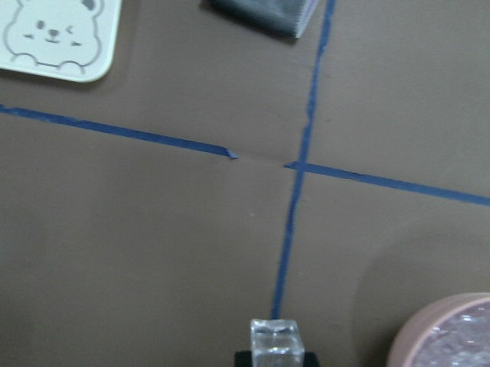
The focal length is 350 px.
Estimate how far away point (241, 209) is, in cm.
40.1
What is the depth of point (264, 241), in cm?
40.0
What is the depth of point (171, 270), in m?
0.400
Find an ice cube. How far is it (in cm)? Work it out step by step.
Location: (278, 344)
Edges: (251, 342), (302, 342)
Size in the image = 302 - 251 = 51 px
True size ≈ 2.5 cm
Depth = focal length × true size / size in the image = 350 × 2.5 / 51 = 17.2 cm
